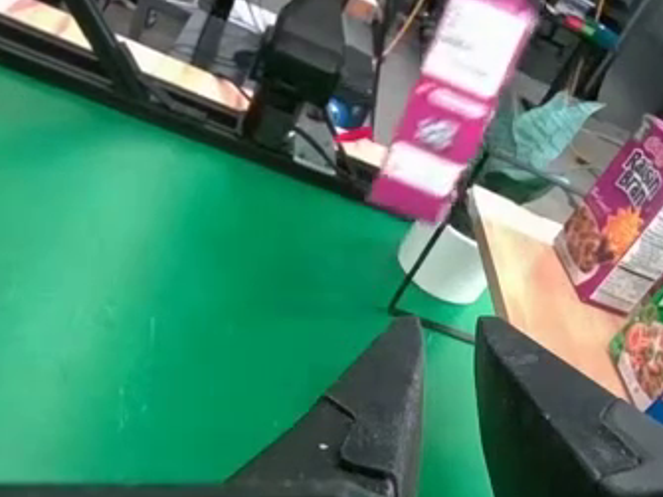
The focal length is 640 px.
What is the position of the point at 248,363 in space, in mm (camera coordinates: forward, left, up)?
(474, 58, -82)

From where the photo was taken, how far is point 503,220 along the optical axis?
496 mm

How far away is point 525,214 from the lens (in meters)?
0.525

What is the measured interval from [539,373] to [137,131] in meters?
0.639

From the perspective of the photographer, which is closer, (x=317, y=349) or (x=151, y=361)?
(x=151, y=361)

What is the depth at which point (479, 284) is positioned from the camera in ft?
2.156

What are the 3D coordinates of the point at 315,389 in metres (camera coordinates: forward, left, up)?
(0.480, 0.010, -0.103)

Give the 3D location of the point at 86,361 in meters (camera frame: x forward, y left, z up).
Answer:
(0.422, 0.151, -0.070)

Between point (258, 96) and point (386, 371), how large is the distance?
65.2 cm

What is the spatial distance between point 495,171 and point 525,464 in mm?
498

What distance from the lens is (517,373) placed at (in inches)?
3.20

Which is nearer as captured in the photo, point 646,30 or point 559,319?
point 559,319

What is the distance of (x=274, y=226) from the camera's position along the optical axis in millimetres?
632

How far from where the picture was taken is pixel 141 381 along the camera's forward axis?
425mm

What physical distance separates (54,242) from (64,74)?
0.814 feet

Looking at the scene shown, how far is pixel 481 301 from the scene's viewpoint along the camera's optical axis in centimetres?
68.1

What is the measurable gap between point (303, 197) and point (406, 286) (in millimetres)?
164

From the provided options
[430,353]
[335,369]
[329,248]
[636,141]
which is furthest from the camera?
[329,248]

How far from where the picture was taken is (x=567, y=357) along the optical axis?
1.206 ft

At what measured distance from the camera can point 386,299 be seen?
61.0 cm

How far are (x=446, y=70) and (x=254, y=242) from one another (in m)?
0.320

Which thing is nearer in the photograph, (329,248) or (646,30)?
(329,248)

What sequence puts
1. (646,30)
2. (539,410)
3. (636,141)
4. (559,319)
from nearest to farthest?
(539,410)
(559,319)
(636,141)
(646,30)
